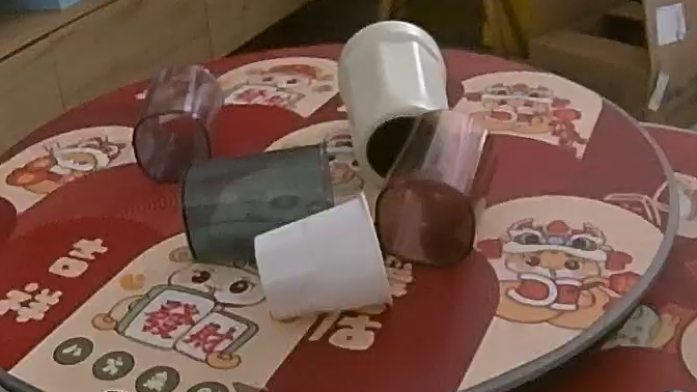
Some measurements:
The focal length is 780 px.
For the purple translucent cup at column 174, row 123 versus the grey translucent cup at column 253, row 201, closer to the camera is the grey translucent cup.
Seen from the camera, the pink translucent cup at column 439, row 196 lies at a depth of 44 cm.
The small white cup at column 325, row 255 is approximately 7 cm in width.
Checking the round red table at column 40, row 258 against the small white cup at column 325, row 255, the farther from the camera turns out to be the round red table.
